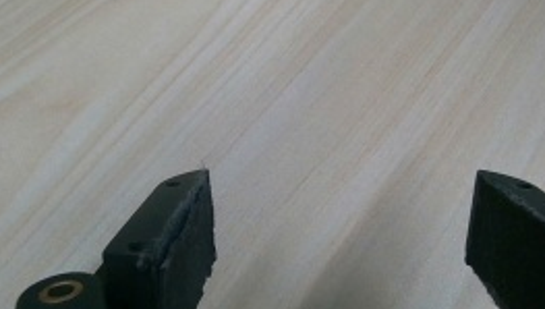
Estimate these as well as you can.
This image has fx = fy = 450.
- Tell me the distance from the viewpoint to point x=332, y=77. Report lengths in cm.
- Approximately 15.9 cm.
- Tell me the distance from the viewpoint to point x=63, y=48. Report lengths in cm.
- Approximately 16.2 cm.
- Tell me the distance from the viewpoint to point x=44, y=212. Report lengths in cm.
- Approximately 13.5 cm.
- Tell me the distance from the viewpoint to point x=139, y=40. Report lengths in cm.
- Approximately 16.5 cm.
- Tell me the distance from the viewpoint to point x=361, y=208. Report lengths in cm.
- Approximately 13.7 cm.
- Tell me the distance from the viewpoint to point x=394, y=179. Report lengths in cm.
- Approximately 14.2 cm.
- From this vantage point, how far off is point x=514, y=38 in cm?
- Approximately 16.9 cm.
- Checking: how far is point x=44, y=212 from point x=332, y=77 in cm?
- Approximately 10.2 cm.
